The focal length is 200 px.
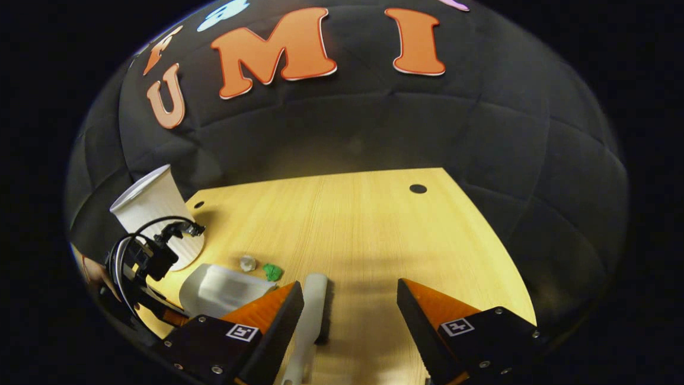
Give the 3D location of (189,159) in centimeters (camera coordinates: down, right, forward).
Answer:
(-16.2, -55.5, 55.3)

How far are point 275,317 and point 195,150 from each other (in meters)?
0.711

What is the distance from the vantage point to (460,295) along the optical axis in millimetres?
216

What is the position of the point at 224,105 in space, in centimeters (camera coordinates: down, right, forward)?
(-30.7, -33.8, 45.2)

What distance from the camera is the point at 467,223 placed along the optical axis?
1.161ft

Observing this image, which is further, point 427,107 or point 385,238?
point 427,107

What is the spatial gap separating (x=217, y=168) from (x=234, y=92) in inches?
12.32

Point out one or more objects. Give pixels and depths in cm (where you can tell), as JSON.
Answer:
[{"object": "broom", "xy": [306, 317]}, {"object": "tabletop", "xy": [377, 234], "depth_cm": 35.3}]

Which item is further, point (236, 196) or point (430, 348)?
point (236, 196)

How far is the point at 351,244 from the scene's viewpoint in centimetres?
33.7

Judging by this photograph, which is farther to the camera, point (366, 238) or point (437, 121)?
point (437, 121)

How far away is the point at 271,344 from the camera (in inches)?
2.31

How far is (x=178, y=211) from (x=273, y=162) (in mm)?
348

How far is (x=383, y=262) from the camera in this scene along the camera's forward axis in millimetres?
293

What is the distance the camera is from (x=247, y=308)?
0.085 meters

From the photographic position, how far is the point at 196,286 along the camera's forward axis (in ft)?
0.753

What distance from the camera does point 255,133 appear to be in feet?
1.695

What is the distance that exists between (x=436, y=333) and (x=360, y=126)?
53.7 cm
